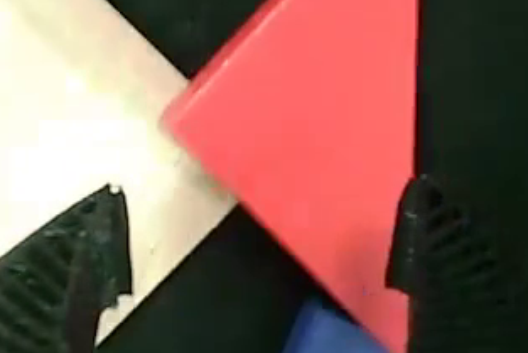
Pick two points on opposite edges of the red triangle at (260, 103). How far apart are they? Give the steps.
Physical span ≈ 4.8 cm
Opposite edges: (176, 101), (414, 108)
Span in pixels = √((414 − 176)² + (108 − 101)²) = 238 px
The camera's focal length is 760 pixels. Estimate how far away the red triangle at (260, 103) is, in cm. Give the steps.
Distance = focal length × physical span / span in pixels = 760 × 4.8 / 238 = 15.3 cm
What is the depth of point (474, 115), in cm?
16.3
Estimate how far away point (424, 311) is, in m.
0.097
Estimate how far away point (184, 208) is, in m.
0.153
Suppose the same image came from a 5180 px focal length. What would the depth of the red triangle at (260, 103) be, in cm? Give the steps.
Distance = focal length × physical span / span in pixels = 5180 × 4.8 / 238 = 104.5 cm
